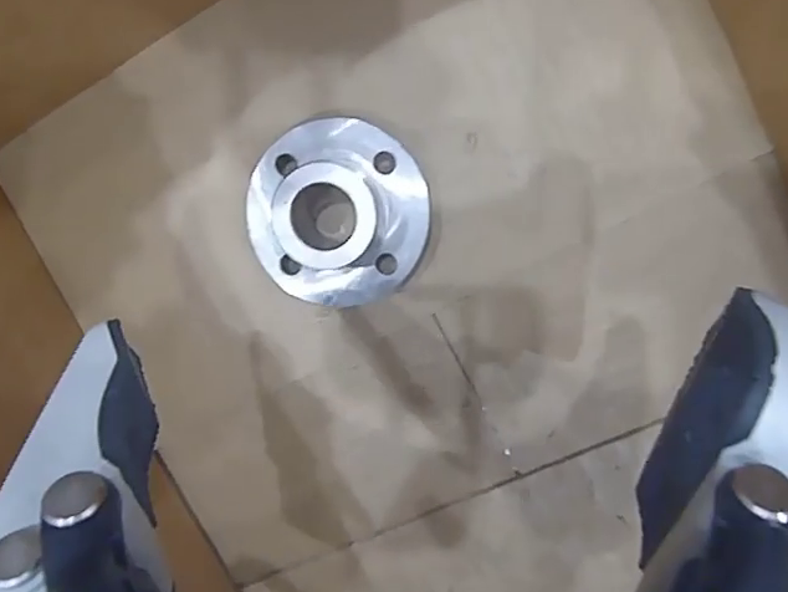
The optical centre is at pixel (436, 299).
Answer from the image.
1. What are the camera-frame x, y, z coordinates of the metal flanged bushing, in inches? The axes are x forward, y right, z down.
(7.3, -1.1, -1.1)
